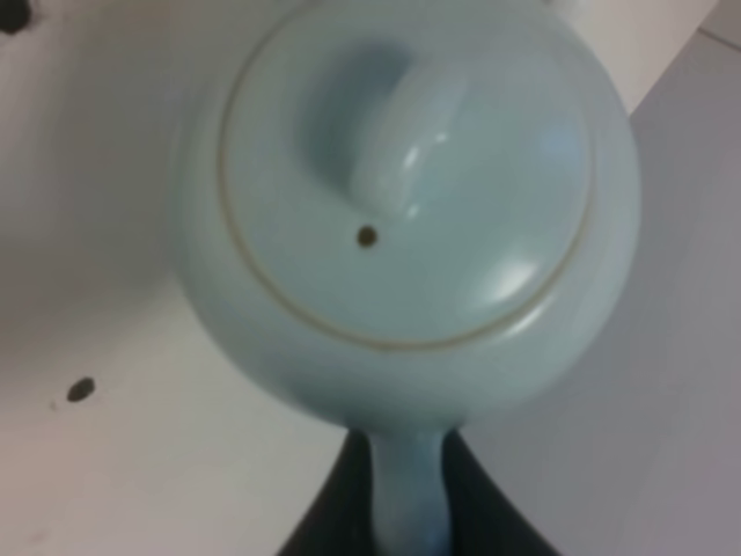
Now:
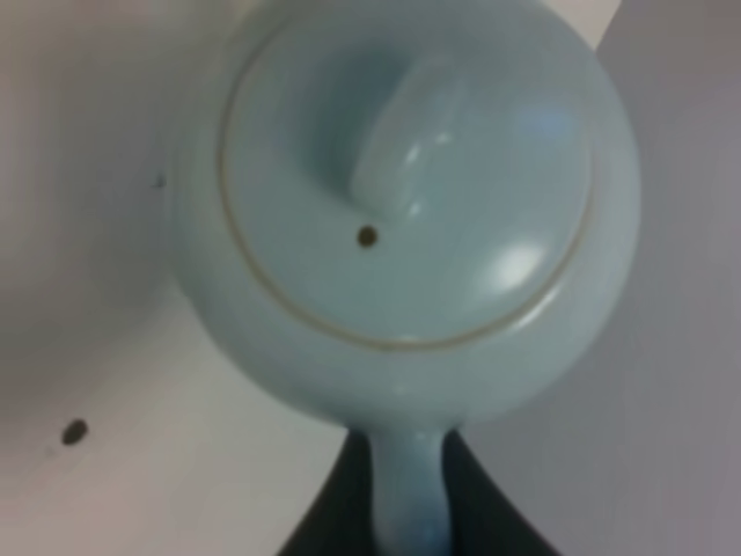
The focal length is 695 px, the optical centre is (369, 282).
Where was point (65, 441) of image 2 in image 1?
[69, 398]
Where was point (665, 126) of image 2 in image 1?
[681, 187]
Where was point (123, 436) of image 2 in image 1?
[124, 402]
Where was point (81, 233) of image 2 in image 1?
[137, 191]
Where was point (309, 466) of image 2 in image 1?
[287, 459]
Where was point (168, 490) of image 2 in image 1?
[152, 463]
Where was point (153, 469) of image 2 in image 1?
[144, 440]
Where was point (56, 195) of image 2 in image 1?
[122, 148]
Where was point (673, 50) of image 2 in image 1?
[703, 115]
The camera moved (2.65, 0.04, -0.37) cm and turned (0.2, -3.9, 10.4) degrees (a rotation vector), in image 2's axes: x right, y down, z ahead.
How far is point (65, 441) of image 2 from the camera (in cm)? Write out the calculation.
Match in image 1: (69, 398)
Lens distortion: small
With the camera's turn undone = (69, 398) rotated by (-0.2, 3.9, -10.4) degrees = (148, 444)
Parallax in x = 148 - 65 = 83 px
Pixels from centre = 148 - 369 = -221 px
Depth = (focal length × move right - pixels from centre × move ahead) / parallax = (695 × 2.65 - (-221) × (-0.37)) / 83 = (1841.75 - 81.77) / 83 = 1759.98 / 83 = 21.2 cm
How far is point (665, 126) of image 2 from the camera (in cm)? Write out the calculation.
Match in image 1: (681, 187)
Lens distortion: small
With the camera's turn undone = (681, 187) rotated by (-0.2, 3.9, -10.4) degrees = (716, 125)
Parallax in x = 716 - 665 = 51 px
Pixels from centre = 716 - 369 = 347 px
Depth = (focal length × move right - pixels from centre × move ahead) / parallax = (695 × 2.65 - 347 × (-0.37)) / 51 = (1841.75 - (-128.39)) / 51 = 1970.14 / 51 = 38.6 cm
